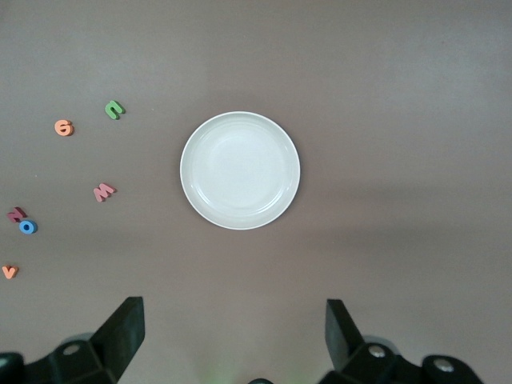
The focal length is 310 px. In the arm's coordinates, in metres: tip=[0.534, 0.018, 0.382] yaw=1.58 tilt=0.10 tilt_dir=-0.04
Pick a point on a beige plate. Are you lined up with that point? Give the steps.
Beige plate: pixel (241, 170)
Where the gripper would land: (250, 181)
Error right in the image ≈ -0.015 m
Error up in the image ≈ 0.019 m
Image right, in the arm's axes = (cos(yaw), sin(yaw)) = (cos(1.58), sin(1.58)) = (-0.009, 1.000)
Image up, in the arm's axes = (-sin(yaw), cos(yaw)) = (-1.000, -0.009)
Move = error right · image right + error up · image up = -0.015 · (-0.009, 1.000) + 0.019 · (-1.000, -0.009) = (-0.019, -0.015) m
New position = tip + move = (0.534, 0.018) + (-0.019, -0.015) = (0.515, 0.003) m
Length of the move = √((-0.019)² + (-0.015)²) = 0.024 m
Lined up (within 0.02 m)? 0.024 ≥ 0.02, so no
